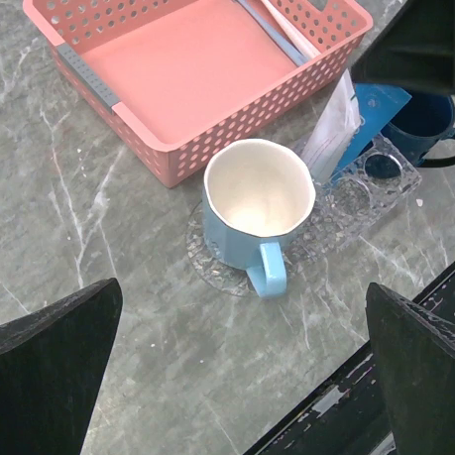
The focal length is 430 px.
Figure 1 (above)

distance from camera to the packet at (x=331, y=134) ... 318 millimeters
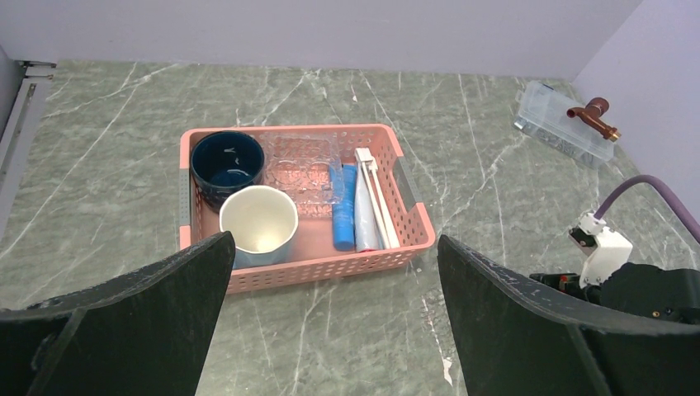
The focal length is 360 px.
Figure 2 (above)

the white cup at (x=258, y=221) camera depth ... 402 millimeters
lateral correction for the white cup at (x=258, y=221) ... left
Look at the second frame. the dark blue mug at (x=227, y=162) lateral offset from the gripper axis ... 162 millimeters to the left
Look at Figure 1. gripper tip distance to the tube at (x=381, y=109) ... 251 millimeters
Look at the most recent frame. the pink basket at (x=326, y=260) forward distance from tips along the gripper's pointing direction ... 119 millimeters
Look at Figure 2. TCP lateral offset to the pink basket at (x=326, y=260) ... 20 millimeters to the left
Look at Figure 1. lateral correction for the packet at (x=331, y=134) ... 58 millimeters to the right
